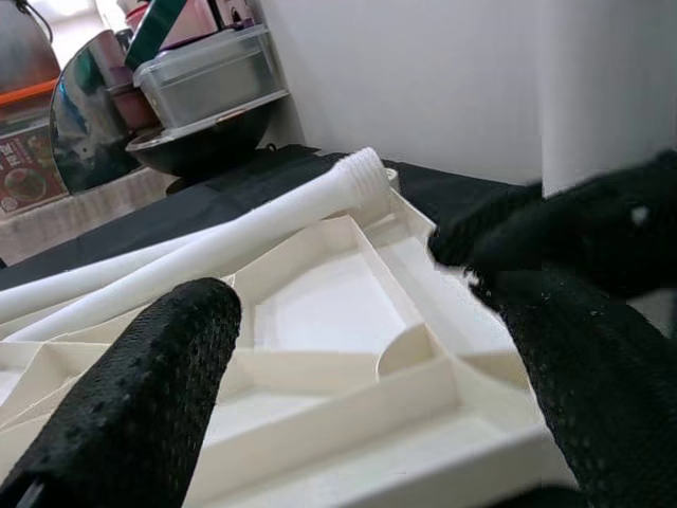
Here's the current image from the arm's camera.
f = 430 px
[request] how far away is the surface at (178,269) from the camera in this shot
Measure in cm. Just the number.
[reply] 38.7
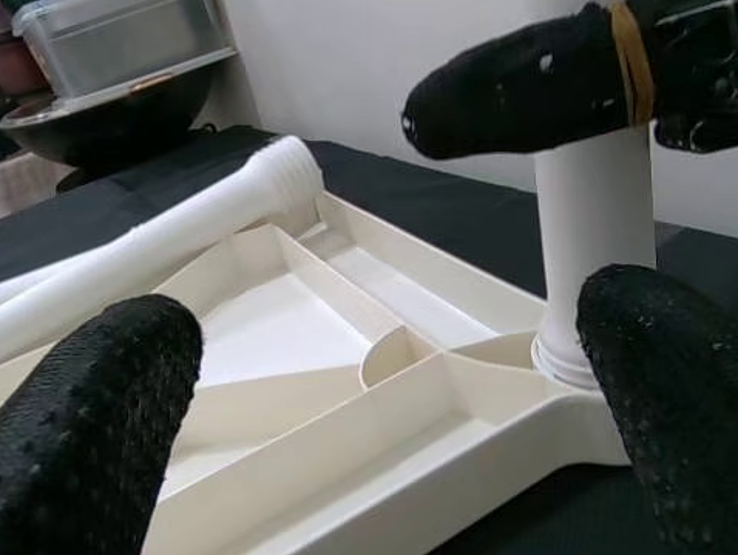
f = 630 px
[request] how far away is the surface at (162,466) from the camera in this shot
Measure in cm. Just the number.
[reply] 8.5
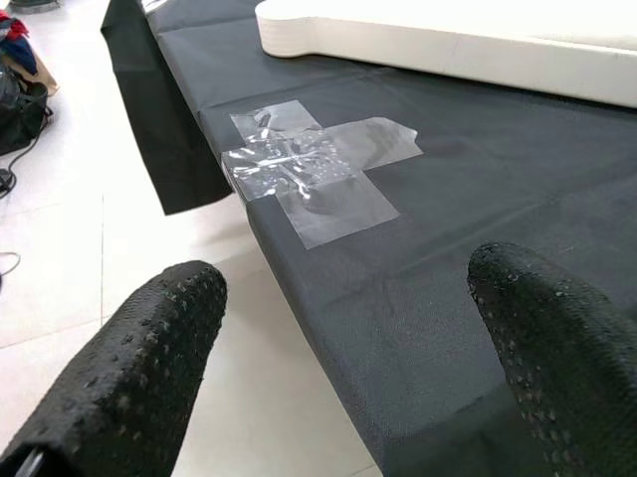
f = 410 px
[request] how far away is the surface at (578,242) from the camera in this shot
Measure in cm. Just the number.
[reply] 19.4
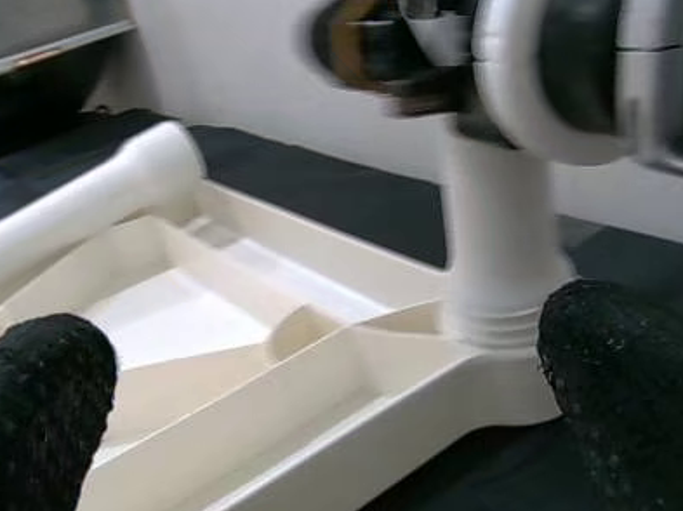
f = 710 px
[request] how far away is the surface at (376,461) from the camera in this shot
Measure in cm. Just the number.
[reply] 23.9
